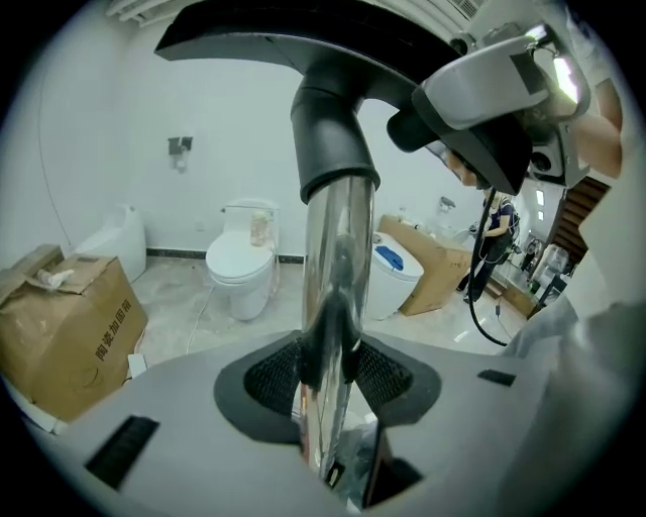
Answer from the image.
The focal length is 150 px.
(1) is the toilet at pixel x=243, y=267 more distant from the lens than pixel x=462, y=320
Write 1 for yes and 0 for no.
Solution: 0
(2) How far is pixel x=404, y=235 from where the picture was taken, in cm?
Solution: 126.0 centimeters
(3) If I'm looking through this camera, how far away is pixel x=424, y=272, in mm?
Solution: 1038 millimeters
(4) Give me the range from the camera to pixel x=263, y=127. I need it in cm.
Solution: 91.0 centimeters
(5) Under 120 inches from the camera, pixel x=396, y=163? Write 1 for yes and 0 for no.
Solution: 1
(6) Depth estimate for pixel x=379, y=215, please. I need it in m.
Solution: 1.553 meters
